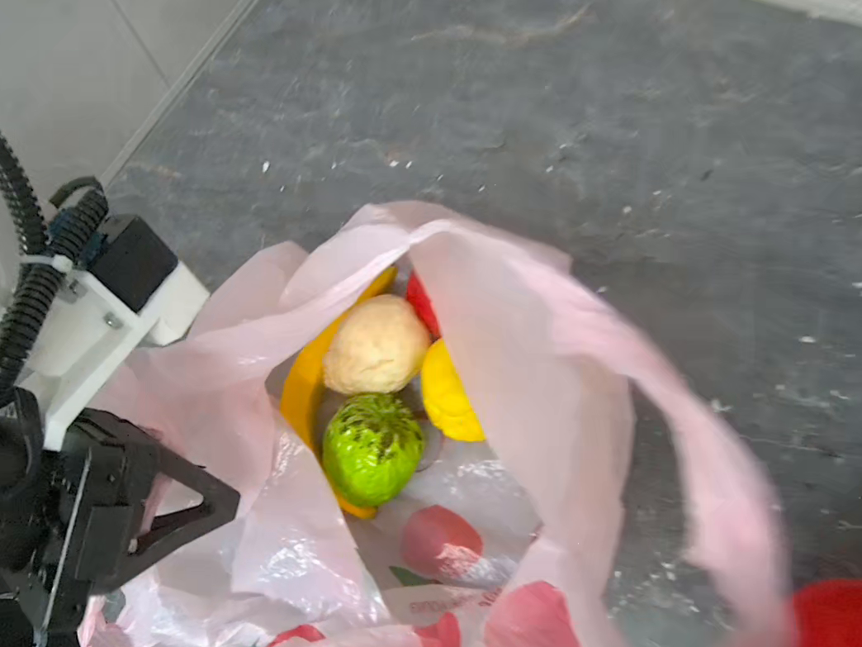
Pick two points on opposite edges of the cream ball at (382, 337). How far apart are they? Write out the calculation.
Physical size ≈ 7.1 cm
Opposite edges: (357, 394), (400, 298)
Size in the image = √((400 - 357)² + (394 - 298)²) = 105 px
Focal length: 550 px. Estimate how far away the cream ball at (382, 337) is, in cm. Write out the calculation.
Depth = focal length × physical size / size in the image = 550 × 7.1 / 105 = 37.2 cm
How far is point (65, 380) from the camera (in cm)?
22.1
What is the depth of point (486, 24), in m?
0.537
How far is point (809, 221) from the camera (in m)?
0.407
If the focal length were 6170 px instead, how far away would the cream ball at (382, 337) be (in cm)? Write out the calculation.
Depth = focal length × physical size / size in the image = 6170 × 7.1 / 105 = 417.2 cm
